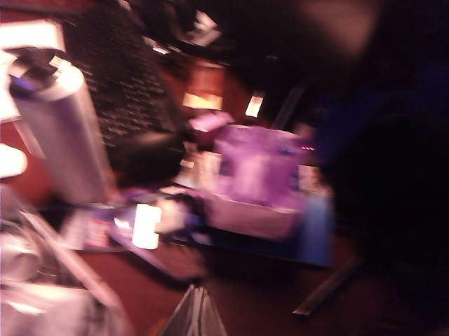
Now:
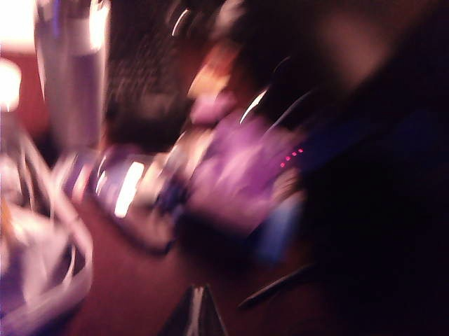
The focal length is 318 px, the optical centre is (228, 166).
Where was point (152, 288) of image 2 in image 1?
hidden
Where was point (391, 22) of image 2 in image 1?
out of view
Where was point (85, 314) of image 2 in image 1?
out of view
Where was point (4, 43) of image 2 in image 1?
out of view
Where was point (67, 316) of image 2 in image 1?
out of view
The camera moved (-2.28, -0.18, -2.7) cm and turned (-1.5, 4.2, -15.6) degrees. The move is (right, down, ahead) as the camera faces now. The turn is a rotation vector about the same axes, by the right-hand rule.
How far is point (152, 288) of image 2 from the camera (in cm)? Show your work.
Same point in image 1: hidden, so can't triangulate
Depth ≈ 36.9 cm
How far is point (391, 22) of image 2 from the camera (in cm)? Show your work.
Same point in image 1: out of view, so can't triangulate
Depth ≈ 35.3 cm
